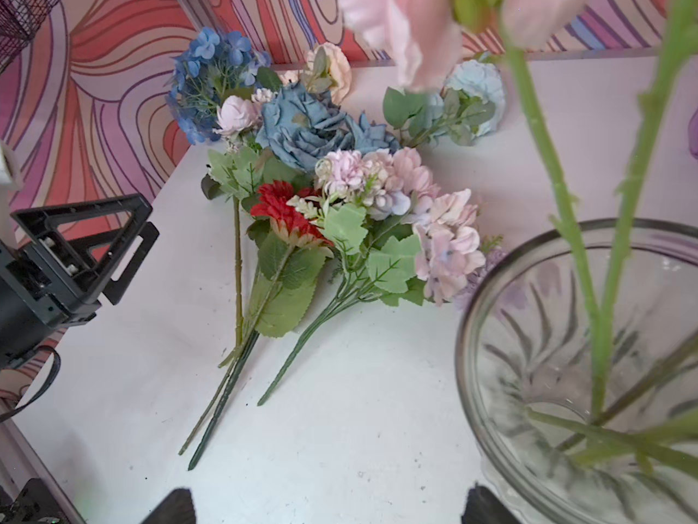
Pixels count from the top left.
Q: Splitting the image down the middle, would the left piece hold more or less of the vase @ (649,513) than the right piece?
A: less
Q: After a pan to centre the vase @ (649,513) that stops halfway, on which side of centre does the vase @ (649,513) remain, right or left?
A: right
